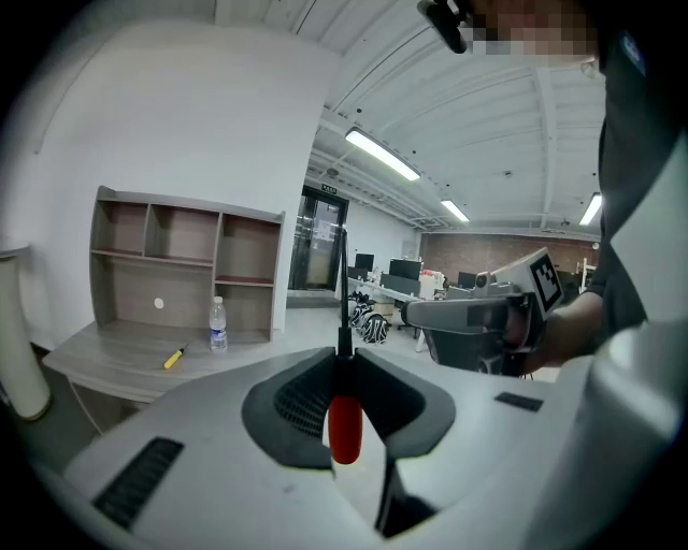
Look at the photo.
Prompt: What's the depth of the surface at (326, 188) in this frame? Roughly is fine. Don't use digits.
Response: two hundred eighty-four centimetres

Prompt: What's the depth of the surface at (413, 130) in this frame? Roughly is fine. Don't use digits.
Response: one hundred forty-six centimetres

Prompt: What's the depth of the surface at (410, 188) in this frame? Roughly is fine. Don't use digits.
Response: two hundred eighty-five centimetres

